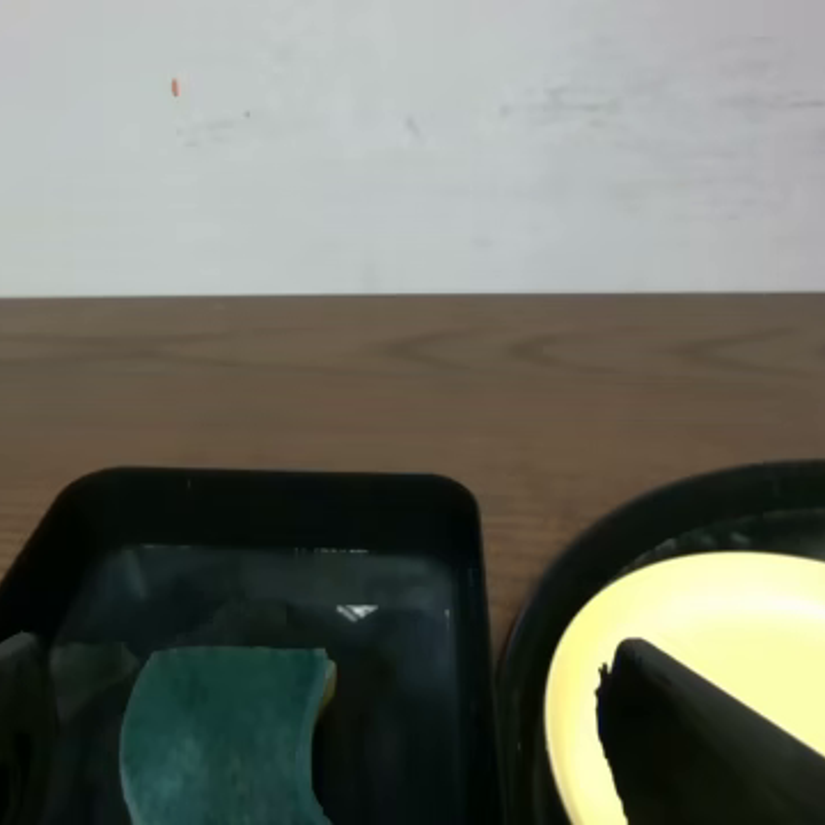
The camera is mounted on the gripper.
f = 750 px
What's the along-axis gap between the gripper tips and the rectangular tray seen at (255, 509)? 22.4 cm.
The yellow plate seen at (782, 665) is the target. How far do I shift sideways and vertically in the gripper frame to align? 17.3 cm right, then 13.7 cm down.
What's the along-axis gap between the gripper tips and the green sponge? 10.1 cm.
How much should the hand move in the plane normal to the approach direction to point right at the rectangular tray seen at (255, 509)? 3.4 cm left, then 12.2 cm down.
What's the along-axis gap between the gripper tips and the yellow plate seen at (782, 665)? 14.0 cm.
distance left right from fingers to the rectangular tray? 3.4 cm left.
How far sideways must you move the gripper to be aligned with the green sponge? 3.3 cm left.
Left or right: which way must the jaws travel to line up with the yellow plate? Right.
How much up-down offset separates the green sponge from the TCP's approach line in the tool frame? 12.8 cm down.
